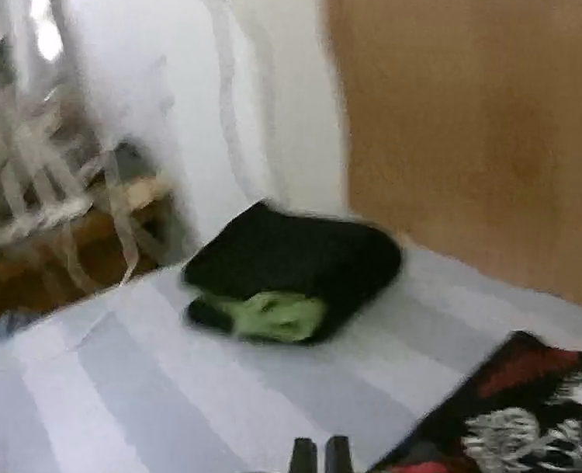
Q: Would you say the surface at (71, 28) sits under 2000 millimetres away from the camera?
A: yes
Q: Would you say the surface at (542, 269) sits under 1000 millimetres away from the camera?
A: yes
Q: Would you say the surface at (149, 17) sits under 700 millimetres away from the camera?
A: no
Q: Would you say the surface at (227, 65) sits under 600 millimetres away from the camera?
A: no
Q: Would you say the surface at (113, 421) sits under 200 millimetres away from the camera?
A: no
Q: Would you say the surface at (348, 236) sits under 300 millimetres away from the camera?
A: no
